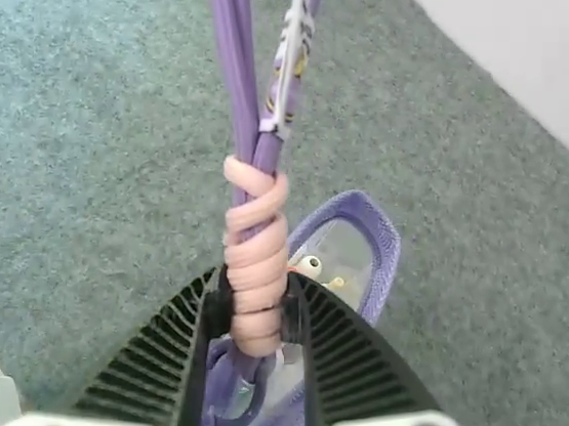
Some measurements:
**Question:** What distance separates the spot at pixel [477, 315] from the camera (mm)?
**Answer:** Approximately 373 millimetres

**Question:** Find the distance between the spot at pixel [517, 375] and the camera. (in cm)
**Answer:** Approximately 35.9 centimetres

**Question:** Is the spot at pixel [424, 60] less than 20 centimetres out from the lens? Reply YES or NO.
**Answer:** NO

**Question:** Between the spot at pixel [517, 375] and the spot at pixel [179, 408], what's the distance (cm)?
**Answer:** Approximately 35.5 centimetres

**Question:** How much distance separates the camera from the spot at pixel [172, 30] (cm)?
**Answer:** Approximately 43.7 centimetres

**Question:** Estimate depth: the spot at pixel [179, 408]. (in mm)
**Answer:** Approximately 78 millimetres

